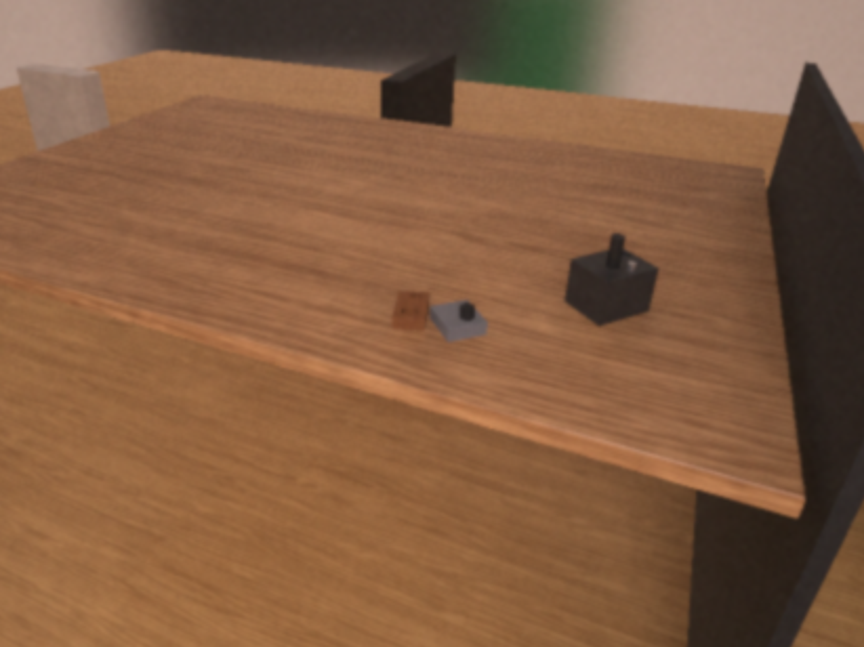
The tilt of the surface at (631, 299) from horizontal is 90 degrees.
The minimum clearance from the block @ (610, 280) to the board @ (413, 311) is 8.0 in.
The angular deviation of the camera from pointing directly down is 57 degrees.
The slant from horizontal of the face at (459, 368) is 0 degrees.
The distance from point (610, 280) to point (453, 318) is 8.7 in.
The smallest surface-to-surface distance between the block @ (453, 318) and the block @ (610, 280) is 5.9 in.
